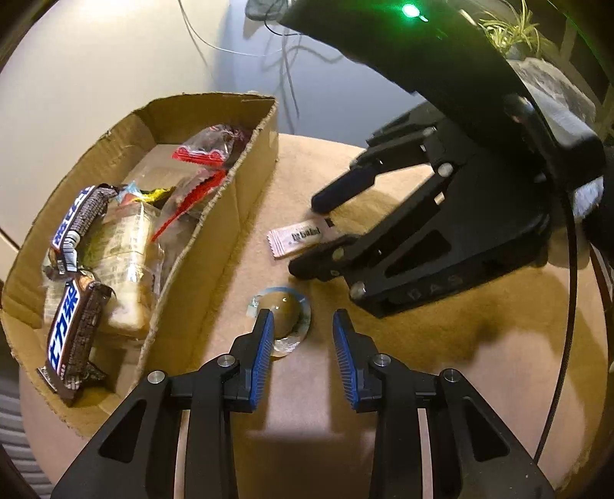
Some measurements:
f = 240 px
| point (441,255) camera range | 7 centimetres |
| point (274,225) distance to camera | 17 centimetres |
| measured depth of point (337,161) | 22 centimetres |
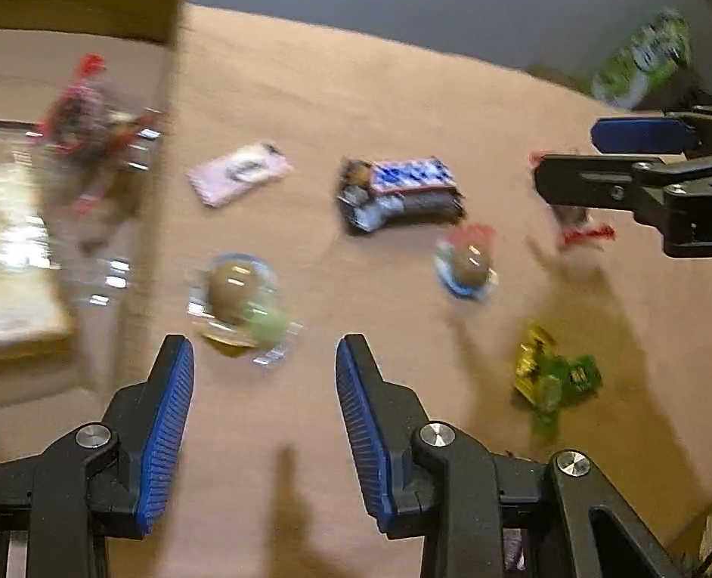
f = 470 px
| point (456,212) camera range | 27 centimetres |
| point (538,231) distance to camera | 31 centimetres |
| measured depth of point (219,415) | 19 centimetres |
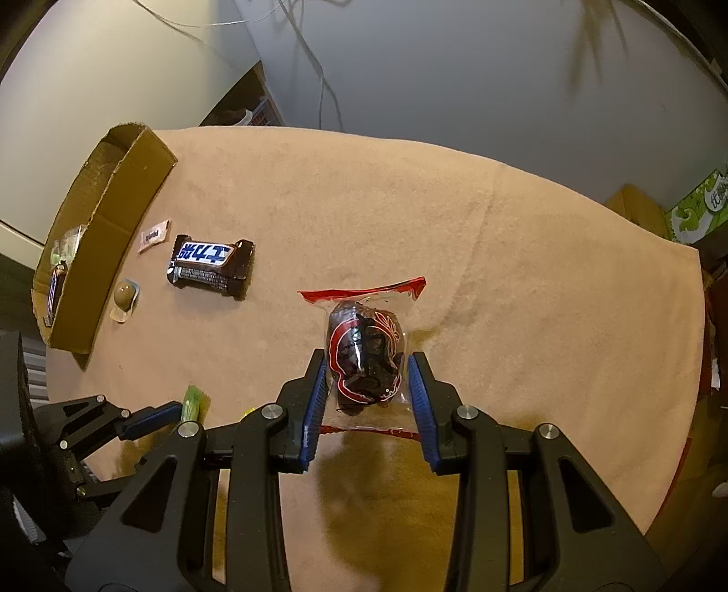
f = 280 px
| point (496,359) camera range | 15 centimetres |
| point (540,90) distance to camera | 36 centimetres |
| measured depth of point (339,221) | 19 centimetres |
